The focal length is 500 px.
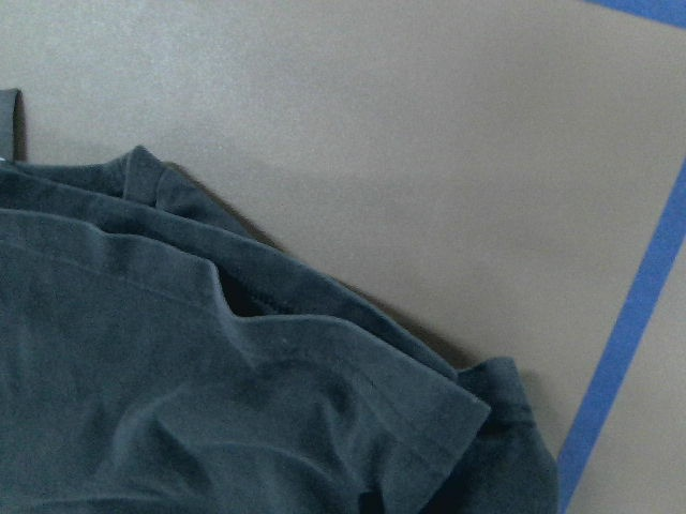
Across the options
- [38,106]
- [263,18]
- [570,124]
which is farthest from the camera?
[38,106]

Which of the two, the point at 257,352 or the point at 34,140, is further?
the point at 34,140

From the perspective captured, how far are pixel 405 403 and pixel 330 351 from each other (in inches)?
1.31

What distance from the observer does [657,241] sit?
17.7 centimetres

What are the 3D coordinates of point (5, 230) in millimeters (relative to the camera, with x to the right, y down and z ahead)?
(-149, -11, 218)

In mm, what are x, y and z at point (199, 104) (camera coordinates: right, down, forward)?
(-61, -64, 209)

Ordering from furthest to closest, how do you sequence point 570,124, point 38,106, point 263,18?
point 38,106 > point 263,18 > point 570,124

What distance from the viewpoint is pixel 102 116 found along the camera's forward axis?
0.22 meters

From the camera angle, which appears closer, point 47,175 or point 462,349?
point 462,349

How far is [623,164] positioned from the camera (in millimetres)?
179

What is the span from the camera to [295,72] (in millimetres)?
200

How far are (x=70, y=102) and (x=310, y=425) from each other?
0.575 ft

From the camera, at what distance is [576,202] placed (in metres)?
0.18

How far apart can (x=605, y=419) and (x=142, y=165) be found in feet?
0.68

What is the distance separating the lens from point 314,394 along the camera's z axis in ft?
0.62

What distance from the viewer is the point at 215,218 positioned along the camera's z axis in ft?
0.68

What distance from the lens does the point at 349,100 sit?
19.7 centimetres

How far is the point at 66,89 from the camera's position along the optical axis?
220 millimetres

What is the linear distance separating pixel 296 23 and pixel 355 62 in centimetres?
3.0

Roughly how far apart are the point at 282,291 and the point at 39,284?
0.11 metres

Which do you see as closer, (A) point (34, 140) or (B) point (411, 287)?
(B) point (411, 287)

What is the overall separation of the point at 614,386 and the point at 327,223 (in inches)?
4.88

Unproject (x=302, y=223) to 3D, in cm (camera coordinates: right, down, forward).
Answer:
(-1.7, -1.3, 20.2)
